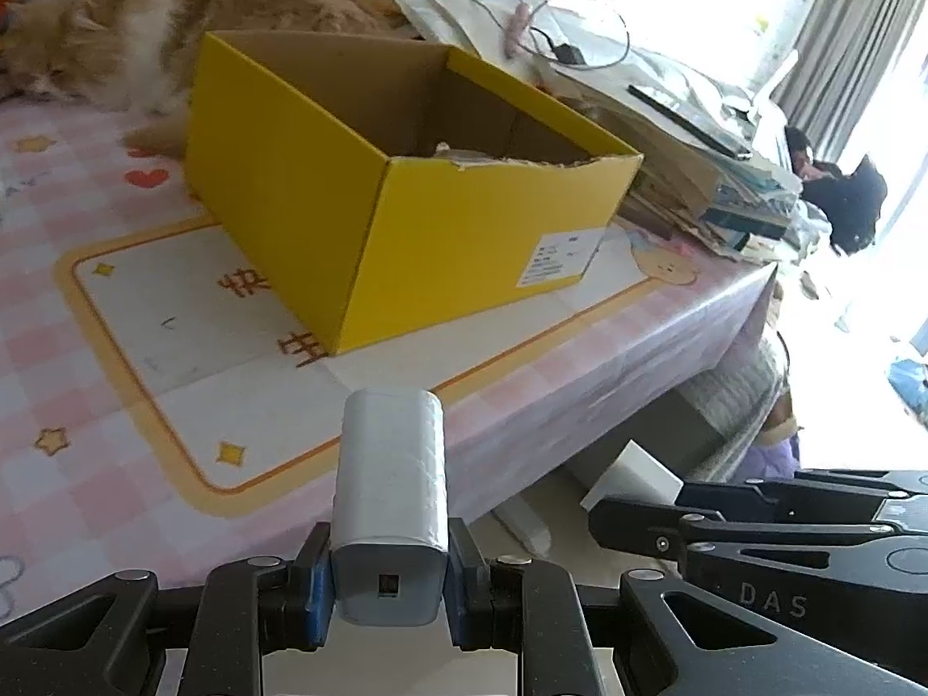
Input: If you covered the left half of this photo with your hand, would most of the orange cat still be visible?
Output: No
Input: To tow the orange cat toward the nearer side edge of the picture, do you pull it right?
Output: No
